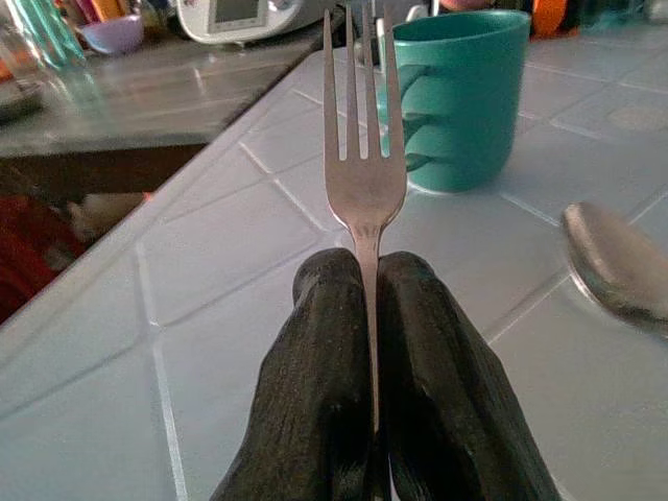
Question: Say which is nearer to the lens: pixel (50, 456) or the silver fork @ (365, 188).
Answer: silver fork @ (365, 188)

Question: i need the depth for pixel (631, 342)
Measure in m. Digits only.
Answer: 0.160

Question: Tell me how far it is between the silver fork @ (365, 188) and pixel (442, 123). Measure in m. Digits only.
Answer: 0.129

